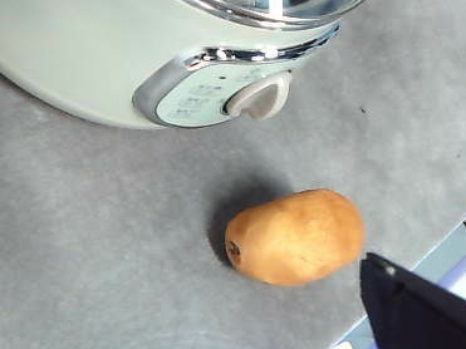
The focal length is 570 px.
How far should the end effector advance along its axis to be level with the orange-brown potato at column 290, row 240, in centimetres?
18.3
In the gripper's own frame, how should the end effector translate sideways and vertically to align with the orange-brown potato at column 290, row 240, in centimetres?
right 7.1, down 9.0
